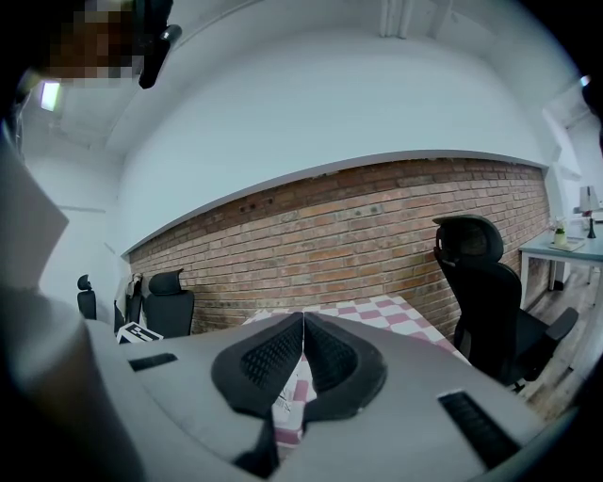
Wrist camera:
Range to the table @ column 378, row 309? Use cm. A rough figure will do. 56 cm.
Camera-to-point at column 370, row 227 range? Use cm. A rough figure will do. 68 cm.
From this vantage point, how far off is the point at column 187, row 240? Use cm. A rough figure will do. 93 cm.
Which is the more distant of the point at column 395, row 268 and the point at column 260, row 352? The point at column 395, row 268.
Determine the distance from the point at column 395, row 268 to the table @ column 378, row 309. Use cm. A rough figure will do. 24 cm.
